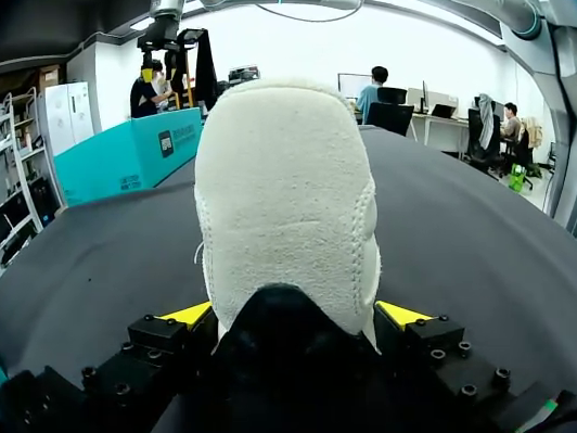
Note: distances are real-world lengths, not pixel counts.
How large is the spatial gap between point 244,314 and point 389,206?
0.726ft

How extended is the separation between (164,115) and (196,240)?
36.9 cm

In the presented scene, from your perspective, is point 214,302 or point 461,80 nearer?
point 214,302

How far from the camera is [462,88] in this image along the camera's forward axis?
2564mm

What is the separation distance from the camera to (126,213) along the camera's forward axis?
0.29 meters

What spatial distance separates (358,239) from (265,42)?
129.85 inches

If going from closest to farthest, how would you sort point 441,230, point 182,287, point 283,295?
point 283,295 → point 182,287 → point 441,230

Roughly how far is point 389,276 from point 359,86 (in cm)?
317.4

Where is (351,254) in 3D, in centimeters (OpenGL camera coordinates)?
(1.8, -1.1, -6.3)

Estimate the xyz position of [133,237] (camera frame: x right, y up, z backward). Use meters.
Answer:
(-0.183, -0.024, -0.226)

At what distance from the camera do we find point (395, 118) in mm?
1824

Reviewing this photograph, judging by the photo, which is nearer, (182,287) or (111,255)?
(182,287)

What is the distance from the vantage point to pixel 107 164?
13.25 inches

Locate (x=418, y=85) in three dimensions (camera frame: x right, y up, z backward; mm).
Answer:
(1931, 1999, -2636)

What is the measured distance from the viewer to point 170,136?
0.45 meters

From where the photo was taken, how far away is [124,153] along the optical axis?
1.084 ft

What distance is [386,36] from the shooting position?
7.550 feet

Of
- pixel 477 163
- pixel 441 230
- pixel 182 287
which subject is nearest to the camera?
pixel 182 287

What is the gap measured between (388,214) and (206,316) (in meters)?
0.20

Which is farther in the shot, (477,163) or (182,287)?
(477,163)

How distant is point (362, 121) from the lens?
2.16 m

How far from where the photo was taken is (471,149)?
78.52 inches

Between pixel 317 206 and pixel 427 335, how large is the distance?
56 millimetres
